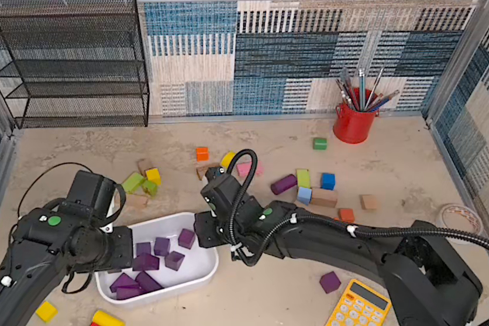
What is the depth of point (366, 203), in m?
1.04
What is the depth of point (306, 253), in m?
0.62
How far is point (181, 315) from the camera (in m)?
0.89
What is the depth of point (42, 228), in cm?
54.9
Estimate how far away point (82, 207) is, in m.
0.61
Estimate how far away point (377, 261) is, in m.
0.52
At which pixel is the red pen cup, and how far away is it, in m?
(353, 127), 1.168 m
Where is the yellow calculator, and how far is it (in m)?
(355, 324), 0.862 m
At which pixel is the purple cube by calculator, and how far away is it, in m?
(331, 285), 0.915 m
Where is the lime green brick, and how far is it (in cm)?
(133, 181), 108.8 cm
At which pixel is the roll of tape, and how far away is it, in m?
(454, 216), 1.023 m
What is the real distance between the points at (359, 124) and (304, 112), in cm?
17.0
